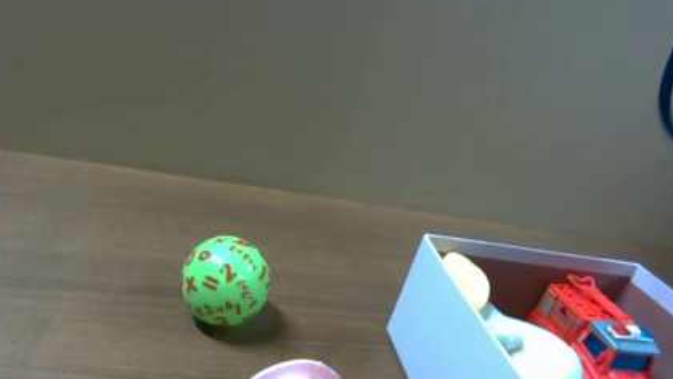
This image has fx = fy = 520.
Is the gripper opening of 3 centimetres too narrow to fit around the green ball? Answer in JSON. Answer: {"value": true}
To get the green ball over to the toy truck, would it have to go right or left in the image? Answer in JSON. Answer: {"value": "right"}
